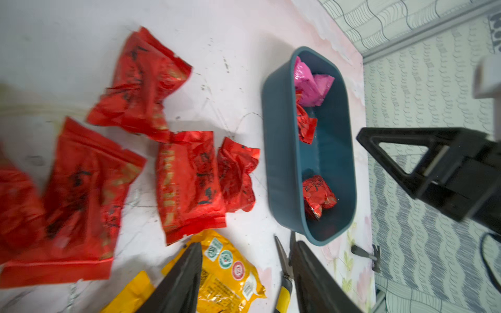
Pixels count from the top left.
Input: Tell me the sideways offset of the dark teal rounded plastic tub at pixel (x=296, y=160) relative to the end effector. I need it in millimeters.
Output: Right 58 mm
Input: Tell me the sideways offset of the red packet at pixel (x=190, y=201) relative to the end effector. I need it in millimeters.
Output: Left 48 mm
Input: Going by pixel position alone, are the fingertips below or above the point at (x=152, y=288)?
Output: Above
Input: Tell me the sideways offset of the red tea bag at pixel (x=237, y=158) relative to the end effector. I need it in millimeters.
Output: Left 10 mm
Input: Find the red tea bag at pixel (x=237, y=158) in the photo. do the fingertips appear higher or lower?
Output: Lower
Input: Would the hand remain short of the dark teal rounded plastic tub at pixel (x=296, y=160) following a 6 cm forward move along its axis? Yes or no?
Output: Yes
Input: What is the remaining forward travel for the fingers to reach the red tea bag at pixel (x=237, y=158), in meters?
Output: Around 0.103 m
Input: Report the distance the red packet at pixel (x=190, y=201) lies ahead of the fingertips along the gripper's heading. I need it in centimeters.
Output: Around 5.4 cm
